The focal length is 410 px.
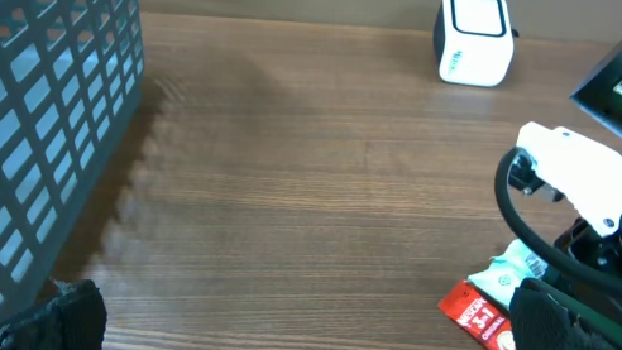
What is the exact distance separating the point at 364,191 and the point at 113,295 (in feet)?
0.780

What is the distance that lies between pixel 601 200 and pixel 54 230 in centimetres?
37.0

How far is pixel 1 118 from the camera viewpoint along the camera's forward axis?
0.226 meters

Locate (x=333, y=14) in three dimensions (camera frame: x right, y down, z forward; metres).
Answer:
(0.036, -0.258, 0.647)

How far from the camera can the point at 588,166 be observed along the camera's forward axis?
0.247 meters

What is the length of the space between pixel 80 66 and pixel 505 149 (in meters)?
0.433

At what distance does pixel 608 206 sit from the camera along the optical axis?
0.235m

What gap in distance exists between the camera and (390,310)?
32.5 cm

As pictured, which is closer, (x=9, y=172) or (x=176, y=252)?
(x=9, y=172)

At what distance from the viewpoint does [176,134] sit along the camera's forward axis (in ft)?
1.464

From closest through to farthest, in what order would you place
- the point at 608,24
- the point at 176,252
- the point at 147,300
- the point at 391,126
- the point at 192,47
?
the point at 147,300, the point at 176,252, the point at 391,126, the point at 192,47, the point at 608,24

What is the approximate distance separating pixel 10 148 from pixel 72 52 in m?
0.091

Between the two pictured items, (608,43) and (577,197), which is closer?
(577,197)

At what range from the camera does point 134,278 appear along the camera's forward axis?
328 mm

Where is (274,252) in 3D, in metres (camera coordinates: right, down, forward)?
(-0.031, 0.065, 0.354)

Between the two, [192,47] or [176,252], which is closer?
[176,252]

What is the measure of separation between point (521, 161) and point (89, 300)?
26.1 centimetres

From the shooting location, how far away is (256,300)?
1.060 feet

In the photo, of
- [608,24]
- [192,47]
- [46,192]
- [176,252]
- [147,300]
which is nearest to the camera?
[46,192]

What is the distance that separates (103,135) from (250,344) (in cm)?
22.8

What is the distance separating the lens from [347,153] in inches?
17.53

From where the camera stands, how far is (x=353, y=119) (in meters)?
0.486

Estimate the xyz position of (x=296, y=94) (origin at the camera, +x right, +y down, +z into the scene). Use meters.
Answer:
(-0.018, -0.102, 0.512)
